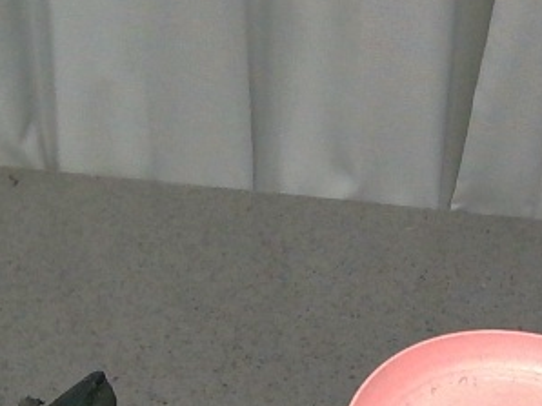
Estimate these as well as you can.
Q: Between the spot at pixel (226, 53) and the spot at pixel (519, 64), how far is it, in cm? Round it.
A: 27
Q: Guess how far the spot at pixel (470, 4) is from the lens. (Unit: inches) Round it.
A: 25
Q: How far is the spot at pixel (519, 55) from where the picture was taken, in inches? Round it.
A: 25
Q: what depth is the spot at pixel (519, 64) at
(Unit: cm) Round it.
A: 63
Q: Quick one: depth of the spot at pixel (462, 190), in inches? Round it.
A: 28
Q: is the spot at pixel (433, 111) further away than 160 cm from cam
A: no
